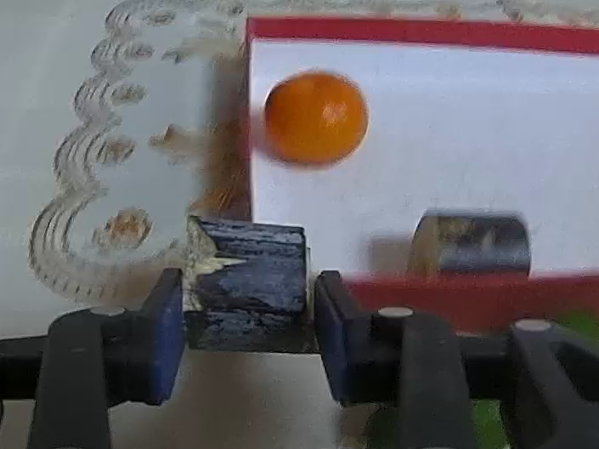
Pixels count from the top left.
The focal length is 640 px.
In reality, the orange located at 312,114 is 4.4 cm wide.
